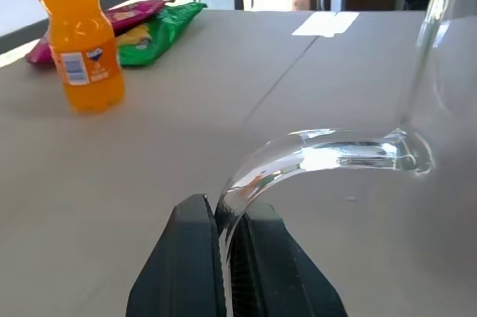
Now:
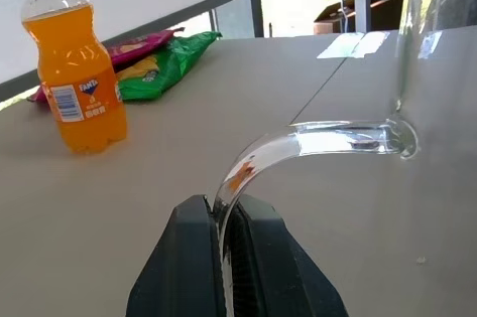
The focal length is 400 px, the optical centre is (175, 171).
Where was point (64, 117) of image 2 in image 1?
[71, 80]
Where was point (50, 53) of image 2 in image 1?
[61, 23]
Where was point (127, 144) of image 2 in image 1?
[125, 106]
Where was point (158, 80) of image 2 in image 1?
[151, 48]
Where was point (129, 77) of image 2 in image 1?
[123, 44]
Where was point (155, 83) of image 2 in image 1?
[148, 50]
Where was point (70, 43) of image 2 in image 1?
[78, 15]
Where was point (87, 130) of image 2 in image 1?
[91, 93]
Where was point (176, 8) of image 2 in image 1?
out of view
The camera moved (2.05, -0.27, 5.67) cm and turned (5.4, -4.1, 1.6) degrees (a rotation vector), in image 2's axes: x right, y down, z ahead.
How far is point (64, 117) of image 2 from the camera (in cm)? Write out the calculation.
In image 1: (71, 80)
Lens distortion: small
Without the rotation = (71, 80) rotated by (-5.4, 4.1, -1.6) degrees = (101, 122)
Disparity in x = 101 - 64 = 37 px
Pixels from centre = 101 - 175 = -74 px
Depth = (focal length · move right - pixels from centre · move ahead) / disparity = (400 · 2.05 - (-74) · 5.67) / 37 = (820 - (-419.58)) / 37 = 1239.58 / 37 = 33.5 cm
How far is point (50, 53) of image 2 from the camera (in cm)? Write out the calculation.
In image 1: (61, 23)
Lens distortion: small
Without the rotation = (61, 23) rotated by (-5.4, 4.1, -1.6) degrees = (91, 69)
Disparity in x = 91 - 50 = 41 px
Pixels from centre = 91 - 175 = -84 px
Depth = (focal length · move right - pixels from centre · move ahead) / disparity = (400 · 2.05 - (-84) · 5.67) / 41 = (820 - (-476.28)) / 41 = 1296.28 / 41 = 31.6 cm
